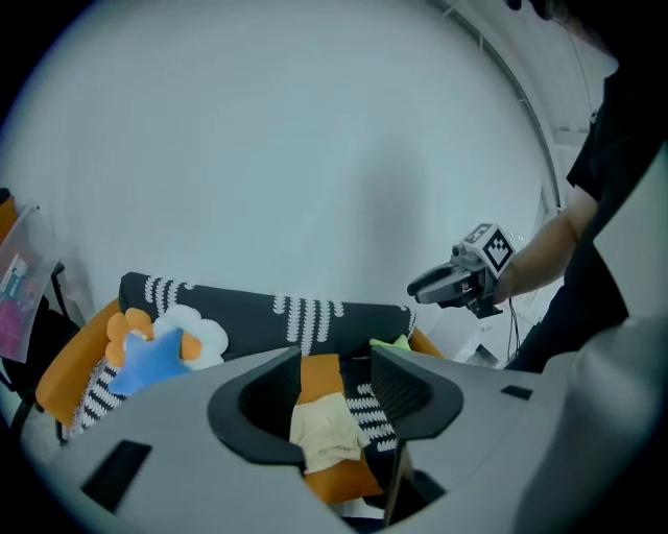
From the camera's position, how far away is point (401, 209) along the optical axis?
649 millimetres

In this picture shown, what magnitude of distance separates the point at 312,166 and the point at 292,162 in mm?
73

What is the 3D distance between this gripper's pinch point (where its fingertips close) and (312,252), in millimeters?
549

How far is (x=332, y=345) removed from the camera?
70.6 cm

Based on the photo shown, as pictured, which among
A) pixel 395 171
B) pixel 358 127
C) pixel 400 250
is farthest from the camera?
pixel 400 250

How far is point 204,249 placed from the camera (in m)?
0.527

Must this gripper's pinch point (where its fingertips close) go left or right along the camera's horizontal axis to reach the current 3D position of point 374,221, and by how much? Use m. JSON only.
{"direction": "right", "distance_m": 0.160}

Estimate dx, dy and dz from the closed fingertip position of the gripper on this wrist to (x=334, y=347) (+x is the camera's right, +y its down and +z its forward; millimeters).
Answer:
(-9, 334, 600)

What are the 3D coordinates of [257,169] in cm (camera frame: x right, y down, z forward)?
(-27.5, -35.1, 47.5)

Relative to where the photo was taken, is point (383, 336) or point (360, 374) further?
point (383, 336)

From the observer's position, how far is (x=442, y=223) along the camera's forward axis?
2.375 feet

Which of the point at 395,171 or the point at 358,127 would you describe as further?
the point at 395,171

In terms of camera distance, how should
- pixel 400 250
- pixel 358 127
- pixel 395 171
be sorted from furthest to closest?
1. pixel 400 250
2. pixel 395 171
3. pixel 358 127

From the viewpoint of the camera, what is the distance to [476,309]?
8.79 inches

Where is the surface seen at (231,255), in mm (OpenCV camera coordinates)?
(-413, -51, 563)

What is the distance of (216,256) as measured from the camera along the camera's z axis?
54.9 centimetres

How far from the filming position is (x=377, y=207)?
62.4cm

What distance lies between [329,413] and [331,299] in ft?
1.526

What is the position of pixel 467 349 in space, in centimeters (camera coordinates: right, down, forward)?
(95.9, 59.8, 86.5)

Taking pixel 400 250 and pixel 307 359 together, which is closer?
pixel 307 359

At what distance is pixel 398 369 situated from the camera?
0.075 metres

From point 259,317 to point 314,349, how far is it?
0.964 feet

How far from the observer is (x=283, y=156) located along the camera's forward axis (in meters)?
0.479

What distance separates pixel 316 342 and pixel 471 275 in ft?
2.147

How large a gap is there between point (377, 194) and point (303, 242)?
0.363 metres

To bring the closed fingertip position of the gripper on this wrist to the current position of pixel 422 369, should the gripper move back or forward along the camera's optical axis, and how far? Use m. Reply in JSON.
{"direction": "back", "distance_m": 0.044}

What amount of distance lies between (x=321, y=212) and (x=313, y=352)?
2.040ft
